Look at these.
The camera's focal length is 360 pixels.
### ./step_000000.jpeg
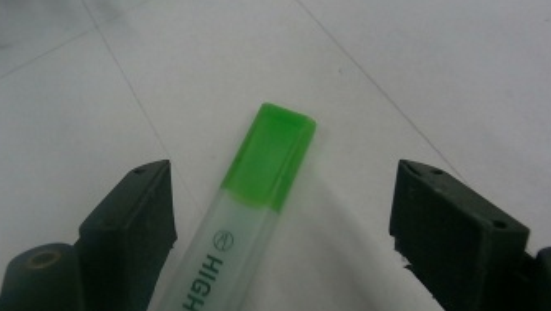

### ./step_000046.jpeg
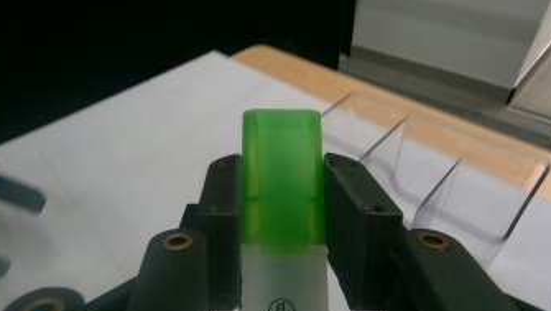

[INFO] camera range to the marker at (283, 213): 89 millimetres
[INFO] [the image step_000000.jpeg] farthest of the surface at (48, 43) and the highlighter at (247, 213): the surface at (48, 43)
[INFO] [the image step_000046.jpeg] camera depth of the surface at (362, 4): 1728 millimetres
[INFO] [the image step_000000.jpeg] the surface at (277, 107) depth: 141 millimetres
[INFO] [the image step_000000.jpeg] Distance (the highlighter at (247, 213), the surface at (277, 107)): 43 millimetres
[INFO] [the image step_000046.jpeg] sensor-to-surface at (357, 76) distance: 1778 millimetres
